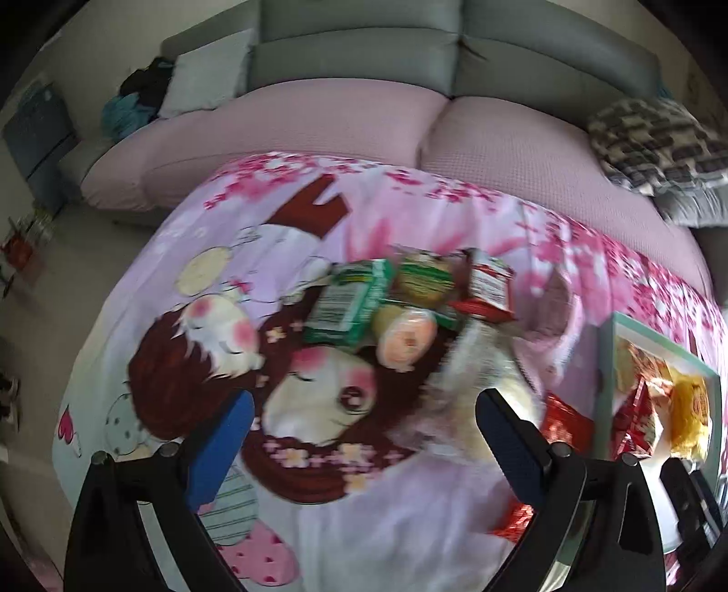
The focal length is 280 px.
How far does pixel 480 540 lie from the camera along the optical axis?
135 mm

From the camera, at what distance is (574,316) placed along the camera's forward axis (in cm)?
17.1

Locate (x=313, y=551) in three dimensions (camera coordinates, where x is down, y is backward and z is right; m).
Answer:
(0.164, -0.139, -0.034)

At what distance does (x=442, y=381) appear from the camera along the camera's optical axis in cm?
18.3

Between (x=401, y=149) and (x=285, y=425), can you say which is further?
(x=401, y=149)

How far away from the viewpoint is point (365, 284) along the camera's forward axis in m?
0.200

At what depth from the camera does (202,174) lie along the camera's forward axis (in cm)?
48.2

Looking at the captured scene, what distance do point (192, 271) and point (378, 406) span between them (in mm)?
228

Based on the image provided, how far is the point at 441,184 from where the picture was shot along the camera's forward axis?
31.6cm

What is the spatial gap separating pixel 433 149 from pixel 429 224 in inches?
9.45

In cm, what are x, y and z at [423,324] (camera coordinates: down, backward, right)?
(0.8, -19.6, 4.3)

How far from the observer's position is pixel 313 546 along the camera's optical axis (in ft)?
0.462

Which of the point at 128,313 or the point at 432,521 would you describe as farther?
the point at 128,313

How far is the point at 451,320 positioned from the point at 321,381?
0.110 meters

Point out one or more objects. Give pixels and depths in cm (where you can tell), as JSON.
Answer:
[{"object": "red box", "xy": [489, 283], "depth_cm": 20.6}, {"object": "round cake pack", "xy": [405, 337], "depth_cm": 19.3}, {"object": "tray", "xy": [610, 364]}, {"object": "green box", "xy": [346, 301], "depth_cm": 19.8}]

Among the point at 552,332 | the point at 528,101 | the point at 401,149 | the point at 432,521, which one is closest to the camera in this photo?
the point at 432,521

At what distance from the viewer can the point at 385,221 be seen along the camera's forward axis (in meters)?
0.277

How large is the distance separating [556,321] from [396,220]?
0.183m
